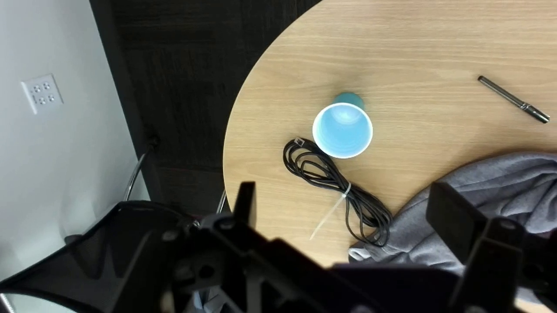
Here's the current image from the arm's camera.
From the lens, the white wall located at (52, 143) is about 1.30 meters away.
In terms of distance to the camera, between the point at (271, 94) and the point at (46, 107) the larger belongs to the point at (46, 107).
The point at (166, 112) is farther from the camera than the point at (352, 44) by 1.11 meters.
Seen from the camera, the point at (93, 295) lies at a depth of 1.01 meters.
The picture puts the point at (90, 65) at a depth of 1.44 meters.
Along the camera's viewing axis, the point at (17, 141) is 1.17 meters out.
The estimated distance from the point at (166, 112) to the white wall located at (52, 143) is 0.52 meters.
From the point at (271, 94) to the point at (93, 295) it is 0.89 meters.
